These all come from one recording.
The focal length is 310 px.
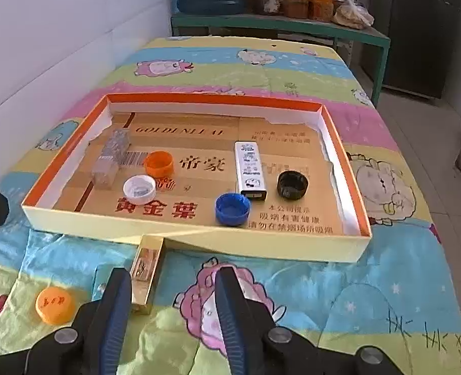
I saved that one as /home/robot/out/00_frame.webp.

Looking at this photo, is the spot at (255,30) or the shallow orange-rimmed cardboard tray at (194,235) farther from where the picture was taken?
spot at (255,30)
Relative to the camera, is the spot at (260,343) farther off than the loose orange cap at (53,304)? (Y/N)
N
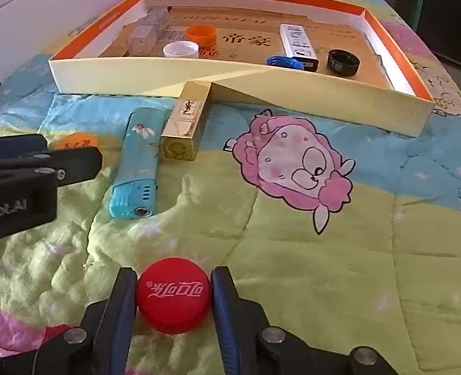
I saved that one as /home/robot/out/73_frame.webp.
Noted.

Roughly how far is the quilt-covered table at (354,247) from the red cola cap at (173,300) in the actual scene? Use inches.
3.7
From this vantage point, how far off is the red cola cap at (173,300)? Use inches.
4.3
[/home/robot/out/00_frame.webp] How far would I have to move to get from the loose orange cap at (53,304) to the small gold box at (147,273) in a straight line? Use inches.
3.0
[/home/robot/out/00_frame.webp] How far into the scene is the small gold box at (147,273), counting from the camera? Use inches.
8.3
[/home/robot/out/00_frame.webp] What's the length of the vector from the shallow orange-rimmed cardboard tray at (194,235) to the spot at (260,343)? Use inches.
6.2
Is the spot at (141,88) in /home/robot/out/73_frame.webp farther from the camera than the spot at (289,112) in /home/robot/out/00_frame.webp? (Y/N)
N
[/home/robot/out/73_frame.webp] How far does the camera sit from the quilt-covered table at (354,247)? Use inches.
5.7
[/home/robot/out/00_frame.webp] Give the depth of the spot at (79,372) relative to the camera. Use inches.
2.4
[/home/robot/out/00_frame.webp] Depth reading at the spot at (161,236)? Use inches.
9.3
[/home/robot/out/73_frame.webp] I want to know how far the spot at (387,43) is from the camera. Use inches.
10.7
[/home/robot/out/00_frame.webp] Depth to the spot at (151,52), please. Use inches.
26.1
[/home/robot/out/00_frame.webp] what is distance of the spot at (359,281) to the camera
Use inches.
9.2
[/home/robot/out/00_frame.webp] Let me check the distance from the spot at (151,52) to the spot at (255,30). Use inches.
24.5
